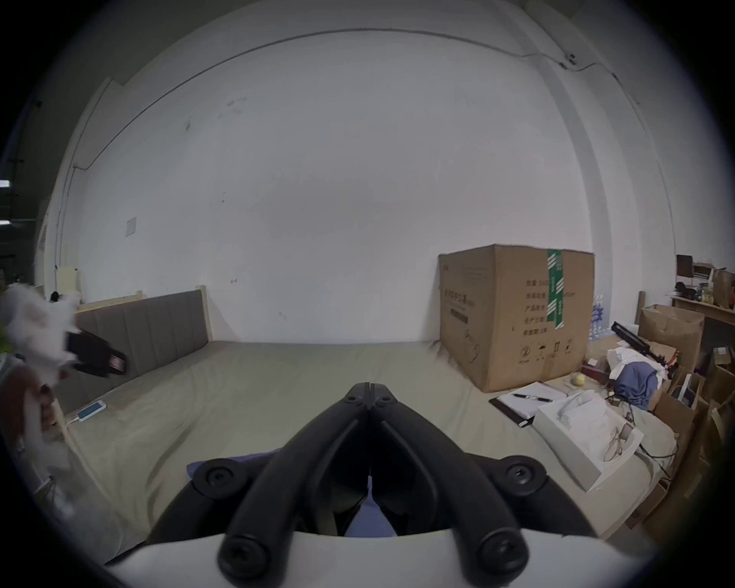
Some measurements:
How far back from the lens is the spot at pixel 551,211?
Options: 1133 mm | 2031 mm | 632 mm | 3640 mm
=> 1133 mm
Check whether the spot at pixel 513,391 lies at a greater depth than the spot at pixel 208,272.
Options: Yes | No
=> No
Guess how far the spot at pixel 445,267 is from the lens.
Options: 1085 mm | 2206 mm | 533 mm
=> 1085 mm
